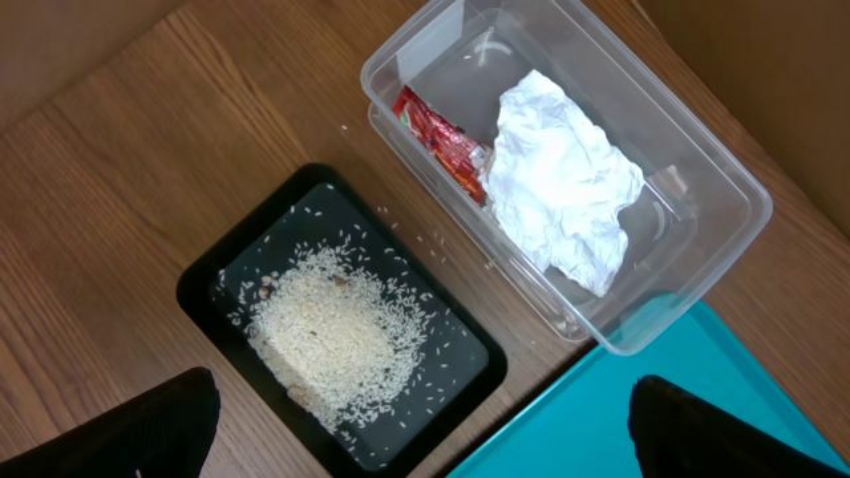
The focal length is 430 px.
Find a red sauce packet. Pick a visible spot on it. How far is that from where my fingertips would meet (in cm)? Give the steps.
Where the fingertips would meet: pixel (422, 393), depth ≈ 9.5 cm
Red sauce packet: pixel (456, 150), depth ≈ 43.0 cm
Ahead = object depth − fingertip depth = 43.0 − 9.5 = 33.5 cm
Right of the fingertips ≈ 3.0 cm
Down from the fingertips ≈ -12.3 cm
Total distance = √(ahead² + right² + down²) = √(33.5² + 3.0² + (-12.3)²) = 35.8 cm
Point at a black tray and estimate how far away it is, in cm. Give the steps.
Position in the image: (461, 372)
Opposite edges: (240, 223), (441, 438)
Apparent size = √((441 − 240)² + (438 − 223)²) = 294 px
True size ≈ 28.8 cm
Distance from the camera = focal length × true size ÷ apparent size = 430 × 28.8 ÷ 294 = 42.1 cm
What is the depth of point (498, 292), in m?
0.435
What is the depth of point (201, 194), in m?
0.436
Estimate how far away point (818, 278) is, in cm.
44.9
